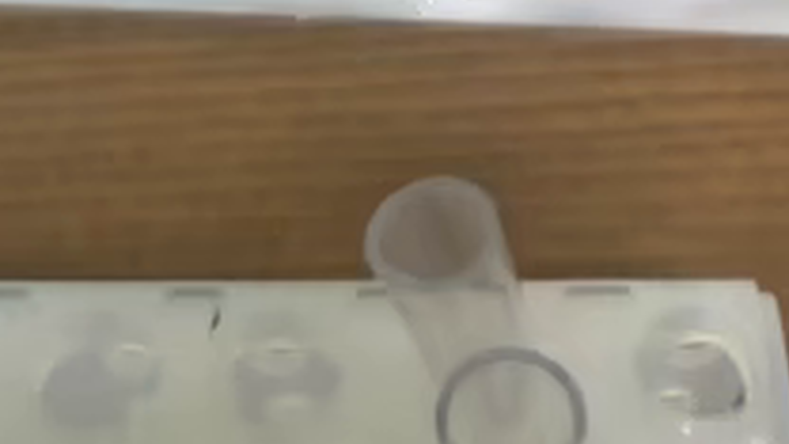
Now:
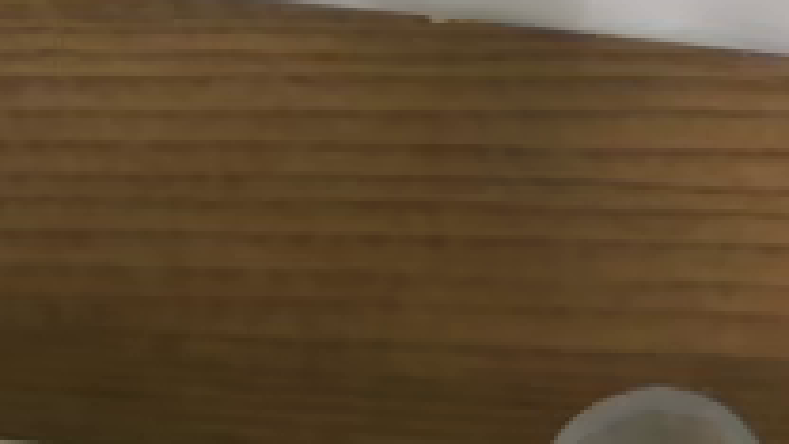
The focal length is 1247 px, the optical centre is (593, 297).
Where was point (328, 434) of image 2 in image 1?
hidden
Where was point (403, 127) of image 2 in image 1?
[277, 104]
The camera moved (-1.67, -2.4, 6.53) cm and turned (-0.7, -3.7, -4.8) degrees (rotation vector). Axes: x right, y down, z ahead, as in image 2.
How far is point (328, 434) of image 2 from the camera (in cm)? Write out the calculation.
Same point in image 1: hidden, so can't triangulate
Estimated depth ~ 22.5 cm
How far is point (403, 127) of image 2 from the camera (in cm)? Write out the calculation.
Same point in image 1: (277, 104)
Lens distortion: small
Without the rotation = (277, 104) rotated by (0.7, 3.7, 4.8) degrees = (378, 69)
Parallax in y = 69 - 127 = -58 px
Pixels from centre = 69 - 297 = -228 px
Depth = (focal length * move down - pixels from centre * move ahead) / parallax = (1247 * (-2.4) - (-228) * 6.53) / (-58) = (-2992.8 - (-1488.84)) / (-58) = -1503.96 / (-58) = 25.9 cm
